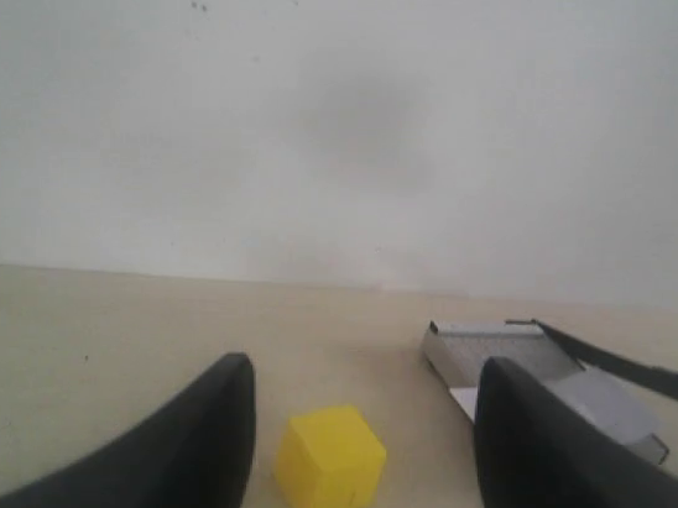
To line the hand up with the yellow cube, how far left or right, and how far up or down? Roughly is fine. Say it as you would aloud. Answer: Left: two centimetres, down: twenty-three centimetres.
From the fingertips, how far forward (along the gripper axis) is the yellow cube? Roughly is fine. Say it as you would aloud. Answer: Twenty-seven centimetres.
